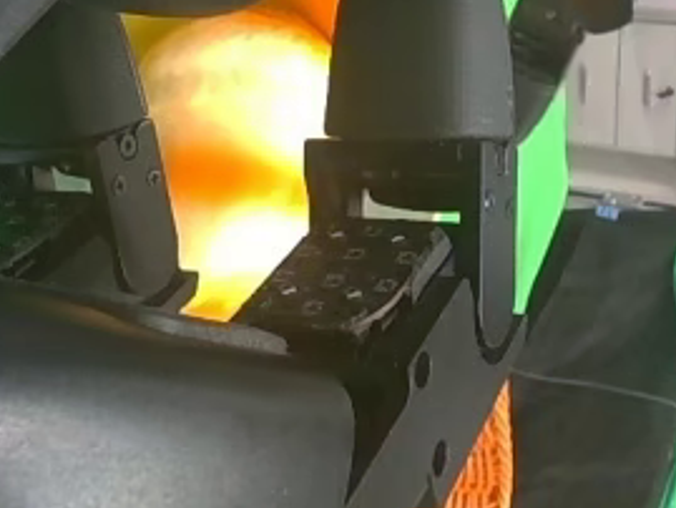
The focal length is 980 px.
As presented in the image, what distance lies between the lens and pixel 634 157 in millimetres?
2447

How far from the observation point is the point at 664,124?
2370mm

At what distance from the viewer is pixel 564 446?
3.689 feet

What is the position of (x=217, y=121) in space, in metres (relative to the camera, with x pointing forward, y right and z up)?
(0.224, -0.028, 0.031)

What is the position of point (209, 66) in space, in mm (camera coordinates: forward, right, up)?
(226, -30, 44)

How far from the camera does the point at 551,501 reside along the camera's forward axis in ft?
3.529

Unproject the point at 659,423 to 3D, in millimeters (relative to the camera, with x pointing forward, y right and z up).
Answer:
(1142, 373, -195)

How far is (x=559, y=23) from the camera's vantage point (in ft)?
1.016

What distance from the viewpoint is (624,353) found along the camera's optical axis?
1217 mm

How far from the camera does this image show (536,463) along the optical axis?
3.644ft

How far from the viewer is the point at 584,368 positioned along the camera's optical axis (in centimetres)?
120.3

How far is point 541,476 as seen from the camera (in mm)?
1100
